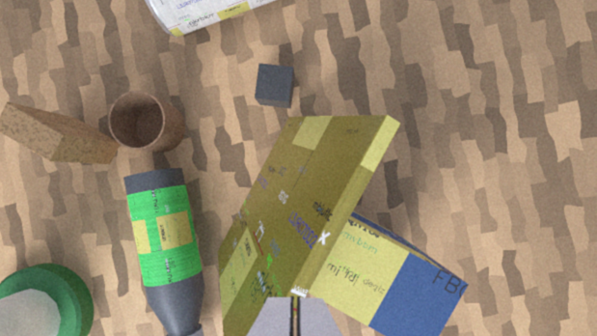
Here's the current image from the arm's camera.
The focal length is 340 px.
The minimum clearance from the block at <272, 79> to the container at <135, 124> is 7cm.
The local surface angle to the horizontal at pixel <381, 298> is 0 degrees.
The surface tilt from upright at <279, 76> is 90 degrees.
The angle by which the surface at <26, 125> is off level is 0 degrees.
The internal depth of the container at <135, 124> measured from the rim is 4cm.
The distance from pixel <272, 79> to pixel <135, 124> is 13cm.
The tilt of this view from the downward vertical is 3 degrees.
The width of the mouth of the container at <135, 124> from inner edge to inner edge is 4cm.
